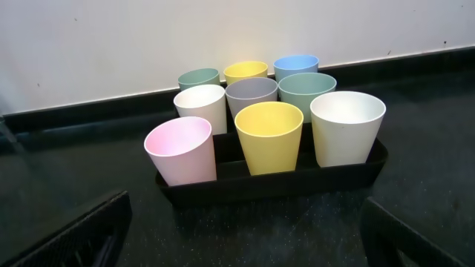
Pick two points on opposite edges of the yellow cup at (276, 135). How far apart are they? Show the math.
Real span ≈ 7.1 cm
Edge pixels: (239, 140), (301, 133)
Span in the image = sqrt((301 - 239)^2 + (140 - 133)^2) = 62 px
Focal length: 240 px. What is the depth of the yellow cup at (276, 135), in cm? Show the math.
Distance = focal length * real span / span in the image = 240 * 7.1 / 62 = 27.5 cm
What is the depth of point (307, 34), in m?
0.50
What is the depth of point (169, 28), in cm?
49.0
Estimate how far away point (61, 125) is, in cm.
57.6
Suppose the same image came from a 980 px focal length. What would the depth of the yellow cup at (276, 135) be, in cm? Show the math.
Distance = focal length * real span / span in the image = 980 * 7.1 / 62 = 112.2 cm
